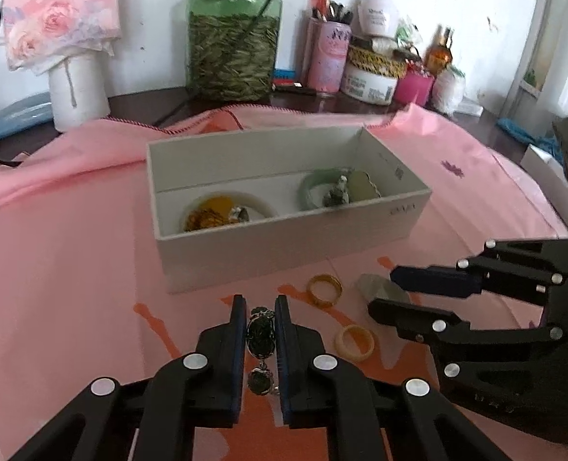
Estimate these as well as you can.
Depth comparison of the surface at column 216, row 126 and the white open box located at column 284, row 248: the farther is the surface at column 216, row 126.
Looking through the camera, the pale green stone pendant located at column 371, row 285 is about 0.189 m away.
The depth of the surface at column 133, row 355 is 0.131 m.
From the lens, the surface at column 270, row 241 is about 0.160 m away.
